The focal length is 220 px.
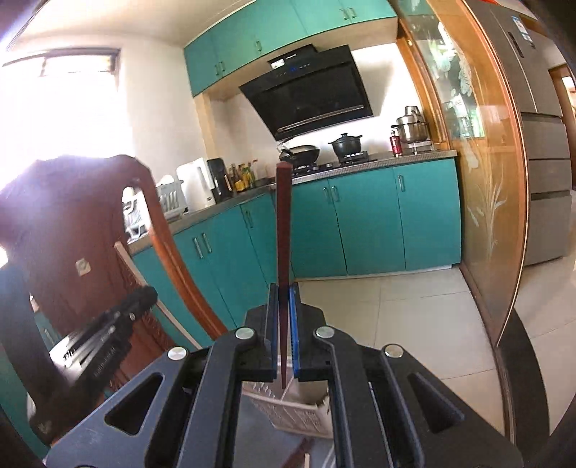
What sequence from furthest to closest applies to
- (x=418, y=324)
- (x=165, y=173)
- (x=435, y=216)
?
(x=165, y=173), (x=435, y=216), (x=418, y=324)

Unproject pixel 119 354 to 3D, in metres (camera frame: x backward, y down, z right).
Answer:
(-0.093, 0.074, -0.101)

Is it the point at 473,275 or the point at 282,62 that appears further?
the point at 282,62

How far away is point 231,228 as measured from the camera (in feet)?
3.859

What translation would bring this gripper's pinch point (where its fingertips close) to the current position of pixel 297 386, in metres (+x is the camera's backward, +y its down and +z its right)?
(-0.173, 0.214, 0.021)

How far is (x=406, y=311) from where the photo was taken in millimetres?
1080

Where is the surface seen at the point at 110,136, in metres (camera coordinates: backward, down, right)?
(-0.988, -0.620, -1.103)

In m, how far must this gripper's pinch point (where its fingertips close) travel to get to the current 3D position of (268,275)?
1.330

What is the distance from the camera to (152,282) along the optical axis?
73.2cm

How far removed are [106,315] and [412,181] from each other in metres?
1.454

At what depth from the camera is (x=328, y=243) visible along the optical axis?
1.548m

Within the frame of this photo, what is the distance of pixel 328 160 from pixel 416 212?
0.892 metres

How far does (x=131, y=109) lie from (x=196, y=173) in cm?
83.5

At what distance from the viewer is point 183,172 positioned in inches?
41.16

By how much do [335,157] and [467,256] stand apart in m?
1.308

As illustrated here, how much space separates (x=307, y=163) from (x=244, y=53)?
1087mm

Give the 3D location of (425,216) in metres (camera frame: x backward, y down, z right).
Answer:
(-1.209, -0.110, 0.900)

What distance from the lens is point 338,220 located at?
1463 millimetres

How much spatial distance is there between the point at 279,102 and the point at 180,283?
5.483 ft

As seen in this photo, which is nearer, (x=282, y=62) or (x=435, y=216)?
(x=435, y=216)

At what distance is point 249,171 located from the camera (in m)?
2.063

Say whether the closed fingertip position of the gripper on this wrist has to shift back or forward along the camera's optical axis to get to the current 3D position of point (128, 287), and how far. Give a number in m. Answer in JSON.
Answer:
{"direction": "forward", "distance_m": 0.179}

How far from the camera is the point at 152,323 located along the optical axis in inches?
12.59

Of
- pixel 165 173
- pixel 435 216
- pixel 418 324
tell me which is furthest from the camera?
pixel 165 173

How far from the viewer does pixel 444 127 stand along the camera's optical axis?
108.3 centimetres

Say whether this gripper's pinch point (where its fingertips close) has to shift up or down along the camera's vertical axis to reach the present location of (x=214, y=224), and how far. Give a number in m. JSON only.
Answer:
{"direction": "up", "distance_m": 0.083}

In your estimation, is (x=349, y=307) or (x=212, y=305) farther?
(x=349, y=307)
